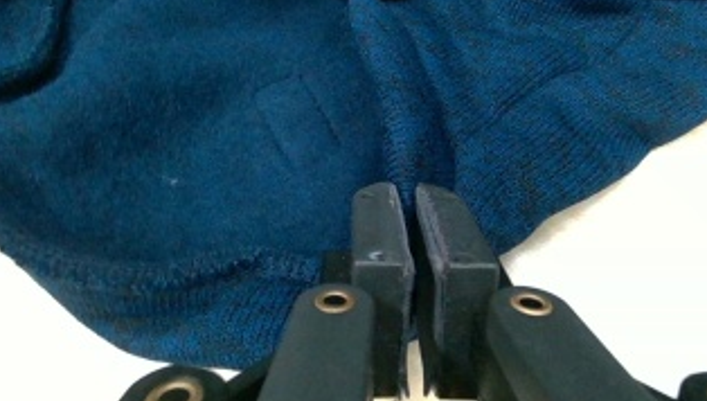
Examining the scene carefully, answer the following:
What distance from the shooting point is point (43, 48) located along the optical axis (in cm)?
17.2

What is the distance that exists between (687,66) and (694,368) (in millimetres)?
97

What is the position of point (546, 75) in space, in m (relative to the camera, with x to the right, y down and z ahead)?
(0.064, -0.041, 0.160)

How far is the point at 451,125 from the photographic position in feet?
0.474

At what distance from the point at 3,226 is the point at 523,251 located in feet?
0.431

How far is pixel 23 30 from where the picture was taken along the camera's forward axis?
17.7 cm

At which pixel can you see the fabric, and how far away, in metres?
[408, 129], 0.126 metres

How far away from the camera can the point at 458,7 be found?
0.176 metres

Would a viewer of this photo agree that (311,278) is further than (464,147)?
No

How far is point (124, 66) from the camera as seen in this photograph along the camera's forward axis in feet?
0.531

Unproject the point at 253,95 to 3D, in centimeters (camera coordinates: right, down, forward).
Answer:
(-3.4, -3.6, 16.6)

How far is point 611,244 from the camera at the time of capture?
13.8 cm

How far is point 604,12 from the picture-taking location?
0.174m

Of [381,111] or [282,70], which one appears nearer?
[381,111]

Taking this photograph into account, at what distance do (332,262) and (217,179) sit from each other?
75 mm

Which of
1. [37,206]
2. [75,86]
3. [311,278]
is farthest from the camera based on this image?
[75,86]

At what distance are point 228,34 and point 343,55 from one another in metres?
0.043

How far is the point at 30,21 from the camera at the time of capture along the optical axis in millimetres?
179
